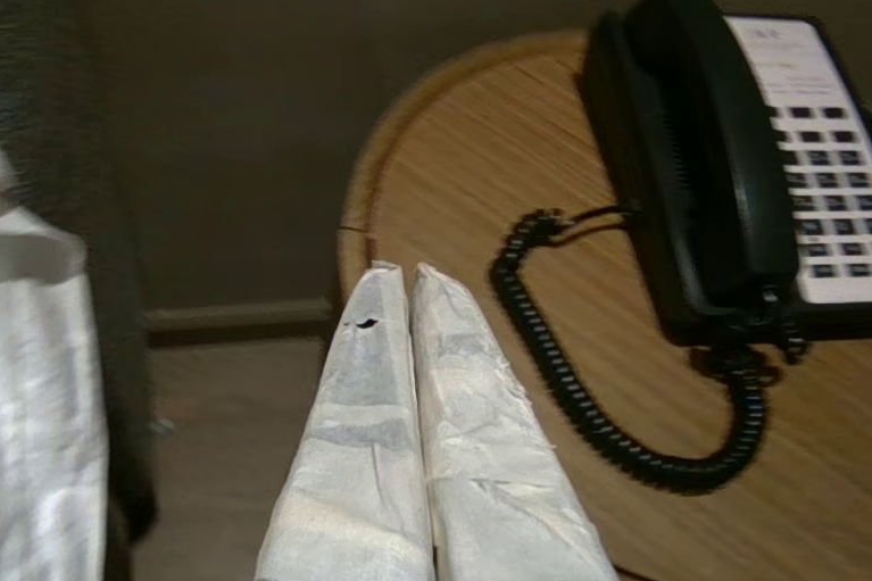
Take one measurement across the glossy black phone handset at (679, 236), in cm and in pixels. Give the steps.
Real size ≈ 21.1 cm
Endpoints: (588, 442), (752, 73)
Size in the image = √((752 − 588)² + (442 − 73)²) = 404 px
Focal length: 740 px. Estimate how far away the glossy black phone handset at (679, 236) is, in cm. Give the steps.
Depth = focal length × real size ÷ size in the image = 740 × 21.1 ÷ 404 = 38.6 cm
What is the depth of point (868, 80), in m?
0.77
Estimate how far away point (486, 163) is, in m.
0.44
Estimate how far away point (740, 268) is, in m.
0.36
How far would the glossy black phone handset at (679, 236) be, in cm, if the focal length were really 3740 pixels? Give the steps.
Depth = focal length × real size ÷ size in the image = 3740 × 21.1 ÷ 404 = 195.3 cm
